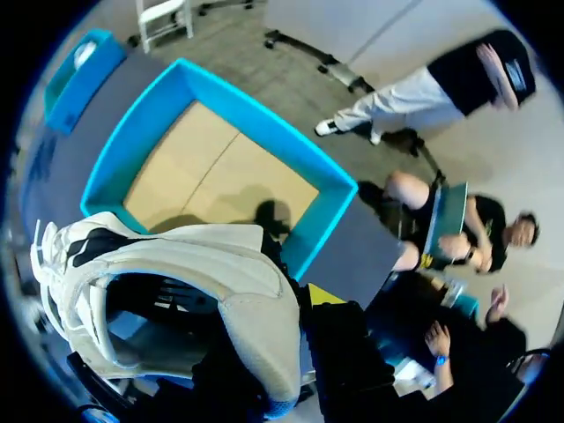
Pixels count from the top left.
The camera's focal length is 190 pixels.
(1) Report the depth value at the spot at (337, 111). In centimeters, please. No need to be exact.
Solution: 125
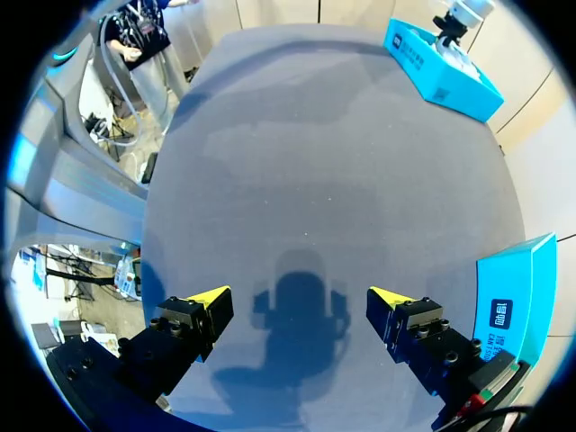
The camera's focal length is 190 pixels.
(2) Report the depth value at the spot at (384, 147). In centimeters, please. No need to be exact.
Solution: 30
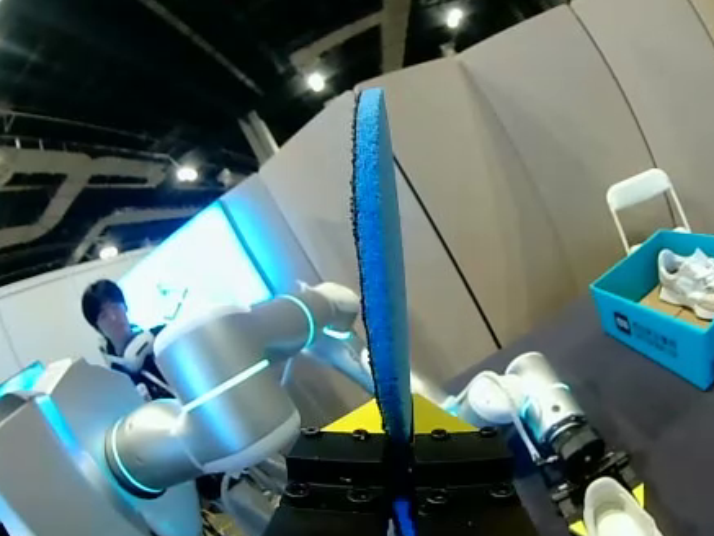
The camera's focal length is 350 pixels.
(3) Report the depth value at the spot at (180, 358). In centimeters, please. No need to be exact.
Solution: 33
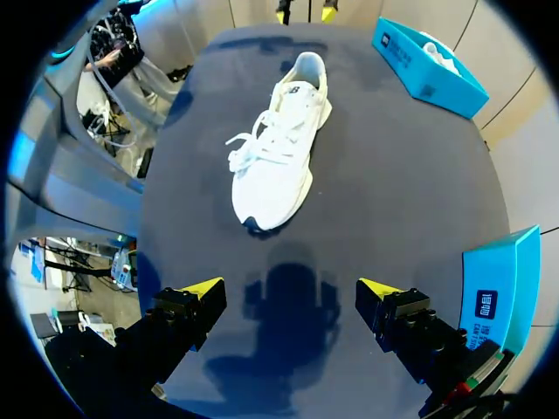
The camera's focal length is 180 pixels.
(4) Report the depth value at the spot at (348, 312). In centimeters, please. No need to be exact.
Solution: 23
